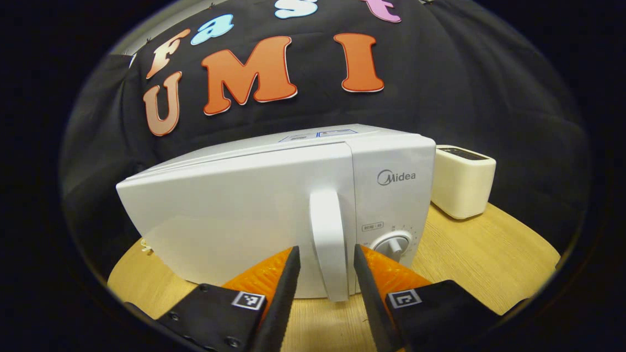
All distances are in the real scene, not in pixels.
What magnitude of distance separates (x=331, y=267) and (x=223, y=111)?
2.163ft

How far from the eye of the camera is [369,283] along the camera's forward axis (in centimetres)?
8.3

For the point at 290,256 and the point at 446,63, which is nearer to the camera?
the point at 290,256

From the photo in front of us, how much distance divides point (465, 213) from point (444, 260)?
0.15 metres

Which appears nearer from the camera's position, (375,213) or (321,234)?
(321,234)

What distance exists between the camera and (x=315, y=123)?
56.4cm

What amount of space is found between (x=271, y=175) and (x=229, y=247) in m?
0.10

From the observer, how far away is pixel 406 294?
0.194 feet

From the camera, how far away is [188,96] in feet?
1.71

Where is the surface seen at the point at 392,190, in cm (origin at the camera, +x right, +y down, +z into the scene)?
(6.4, 1.3, 13.1)

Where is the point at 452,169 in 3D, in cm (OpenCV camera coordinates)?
(29.6, -1.5, 28.9)

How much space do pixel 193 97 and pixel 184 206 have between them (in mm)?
657

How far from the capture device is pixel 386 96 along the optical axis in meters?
0.50

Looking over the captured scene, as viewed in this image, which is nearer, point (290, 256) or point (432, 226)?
point (290, 256)

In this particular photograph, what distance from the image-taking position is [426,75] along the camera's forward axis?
462 mm

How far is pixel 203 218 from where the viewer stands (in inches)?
5.62

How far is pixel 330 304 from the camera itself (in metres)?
0.18

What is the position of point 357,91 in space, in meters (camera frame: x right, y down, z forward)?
(0.143, -0.318, 0.512)

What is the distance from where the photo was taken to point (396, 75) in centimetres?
47.6

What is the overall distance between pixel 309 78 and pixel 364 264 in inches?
23.48

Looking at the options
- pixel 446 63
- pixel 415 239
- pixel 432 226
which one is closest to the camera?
pixel 415 239

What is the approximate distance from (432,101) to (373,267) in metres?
0.68

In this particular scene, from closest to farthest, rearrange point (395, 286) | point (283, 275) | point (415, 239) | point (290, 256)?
1. point (395, 286)
2. point (283, 275)
3. point (290, 256)
4. point (415, 239)
